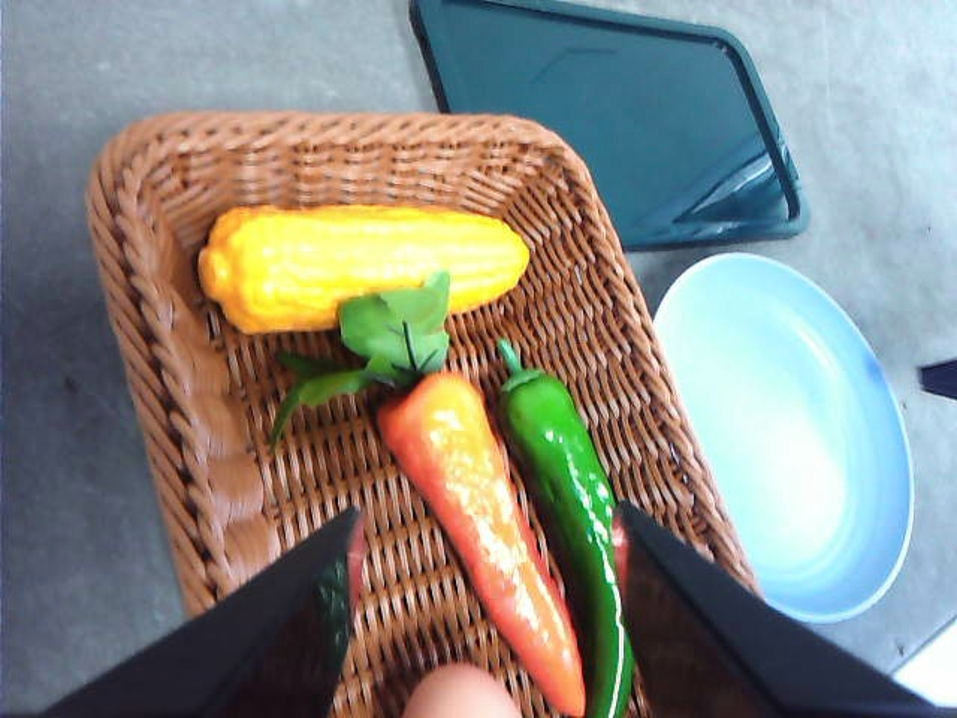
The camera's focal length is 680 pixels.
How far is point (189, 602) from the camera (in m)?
0.186
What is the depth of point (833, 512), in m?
0.404
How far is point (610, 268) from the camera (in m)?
0.294
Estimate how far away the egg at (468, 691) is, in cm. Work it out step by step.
True span: about 3.4 cm
Edge pixels: (413, 691), (506, 691)
Span in pixels = 506 - 413 = 93 px
Depth = focal length * true span / span in pixels = 680 * 3.4 / 93 = 24.9 cm
